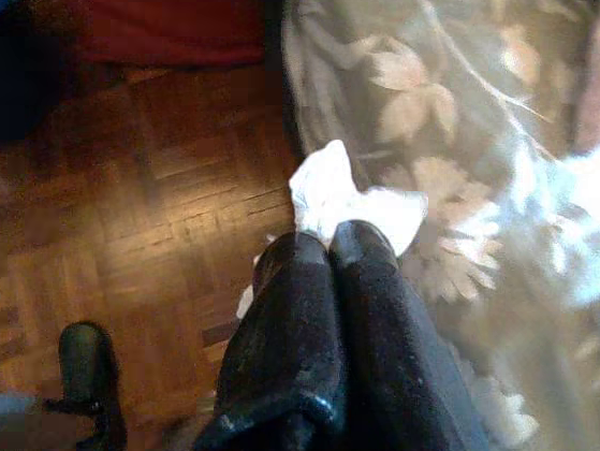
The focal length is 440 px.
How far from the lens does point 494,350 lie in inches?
12.02

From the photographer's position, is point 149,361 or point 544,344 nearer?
point 544,344

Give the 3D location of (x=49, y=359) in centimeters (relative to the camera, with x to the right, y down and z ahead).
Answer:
(-36.9, 19.7, 63.9)

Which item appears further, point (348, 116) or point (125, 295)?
point (125, 295)

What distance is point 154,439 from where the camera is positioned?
2.110 ft

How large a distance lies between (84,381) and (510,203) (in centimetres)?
59.7

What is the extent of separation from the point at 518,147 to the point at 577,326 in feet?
0.40

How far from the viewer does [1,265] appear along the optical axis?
64.3 centimetres

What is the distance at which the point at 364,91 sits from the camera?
1.061 ft

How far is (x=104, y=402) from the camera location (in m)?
0.62

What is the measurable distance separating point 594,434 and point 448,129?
22.2 cm

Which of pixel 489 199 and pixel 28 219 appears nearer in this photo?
pixel 489 199

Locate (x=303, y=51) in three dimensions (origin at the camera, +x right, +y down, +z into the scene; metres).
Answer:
(0.003, -0.158, 0.392)

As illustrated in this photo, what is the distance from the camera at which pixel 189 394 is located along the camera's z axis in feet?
2.14

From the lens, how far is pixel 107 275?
2.157ft

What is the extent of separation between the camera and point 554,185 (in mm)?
284

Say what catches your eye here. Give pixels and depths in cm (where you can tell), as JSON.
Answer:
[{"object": "crumpled white paper scrap", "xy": [334, 199]}, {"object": "flowered beige bedding", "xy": [462, 172], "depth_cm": 29.4}, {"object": "brown parquet floor", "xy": [161, 214], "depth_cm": 67.5}]

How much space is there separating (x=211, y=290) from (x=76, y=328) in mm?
199
